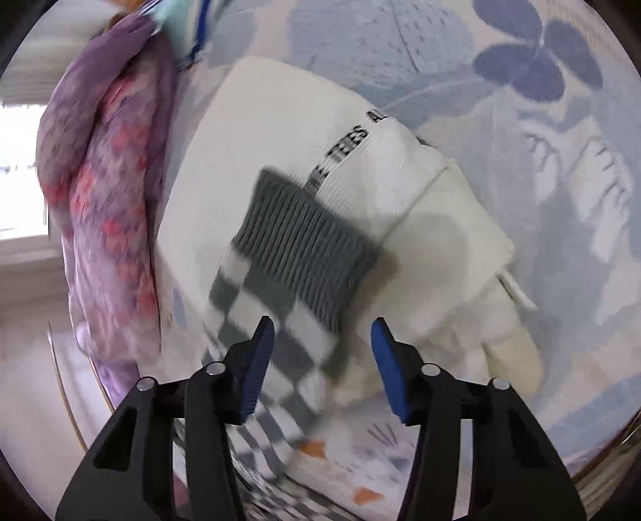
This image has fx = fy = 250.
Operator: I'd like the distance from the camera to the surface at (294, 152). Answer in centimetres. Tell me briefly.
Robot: The estimated depth of the surface at (294, 152) from the camera is 18.8 cm.
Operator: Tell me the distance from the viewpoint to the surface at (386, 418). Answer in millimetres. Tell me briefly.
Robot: The estimated depth of the surface at (386, 418) from the camera is 224 mm.
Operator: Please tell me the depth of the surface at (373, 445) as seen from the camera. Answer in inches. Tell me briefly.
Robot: Along the camera's viewing axis, the surface at (373, 445) is 9.3 in out.
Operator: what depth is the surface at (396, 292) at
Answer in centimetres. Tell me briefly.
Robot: From the lens, the surface at (396, 292) is about 17.3 cm away.
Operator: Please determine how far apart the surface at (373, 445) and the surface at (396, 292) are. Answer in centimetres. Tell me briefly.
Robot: From the surface at (373, 445) to the surface at (396, 292) it is 21.2 cm.
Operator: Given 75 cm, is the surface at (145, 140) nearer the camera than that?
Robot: yes
